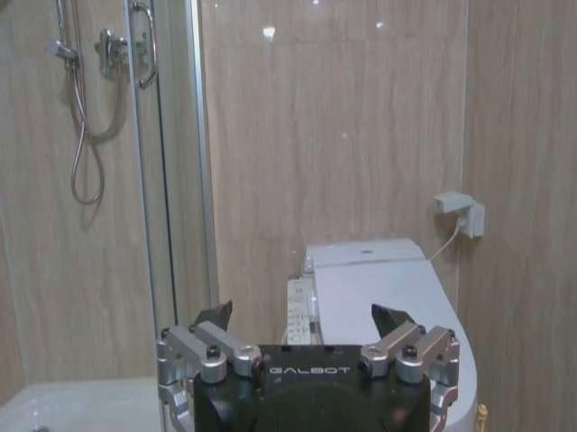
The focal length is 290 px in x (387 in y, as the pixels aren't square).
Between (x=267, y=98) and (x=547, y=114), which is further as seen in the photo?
(x=267, y=98)

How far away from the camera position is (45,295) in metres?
1.256

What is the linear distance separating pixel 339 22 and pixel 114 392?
1505 mm

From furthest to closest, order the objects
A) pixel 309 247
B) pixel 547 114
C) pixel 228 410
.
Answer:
pixel 309 247, pixel 547 114, pixel 228 410

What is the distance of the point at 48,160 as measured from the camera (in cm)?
120.5

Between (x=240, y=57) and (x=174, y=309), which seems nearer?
(x=174, y=309)

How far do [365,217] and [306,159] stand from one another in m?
0.318

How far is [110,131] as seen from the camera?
119.7cm

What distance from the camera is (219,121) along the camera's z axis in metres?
1.214

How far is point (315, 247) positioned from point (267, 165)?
0.335m

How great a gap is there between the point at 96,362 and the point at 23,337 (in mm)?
320

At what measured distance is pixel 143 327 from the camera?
1273mm

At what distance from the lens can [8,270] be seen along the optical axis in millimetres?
1240

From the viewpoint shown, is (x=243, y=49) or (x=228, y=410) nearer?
(x=228, y=410)

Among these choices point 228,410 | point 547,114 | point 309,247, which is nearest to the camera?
point 228,410

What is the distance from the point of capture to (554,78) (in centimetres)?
81.7

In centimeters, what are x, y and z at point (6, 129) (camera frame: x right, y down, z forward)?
(-117.1, -28.4, 118.9)

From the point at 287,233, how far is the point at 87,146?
870 mm

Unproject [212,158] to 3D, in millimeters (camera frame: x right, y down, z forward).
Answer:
(-340, -198, 1232)

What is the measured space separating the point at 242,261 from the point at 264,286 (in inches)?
5.08

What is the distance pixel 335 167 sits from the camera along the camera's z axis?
1.241 m

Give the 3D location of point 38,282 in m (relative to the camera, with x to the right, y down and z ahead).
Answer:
(-1.098, 0.196, 1.251)

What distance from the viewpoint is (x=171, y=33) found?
1.141 m
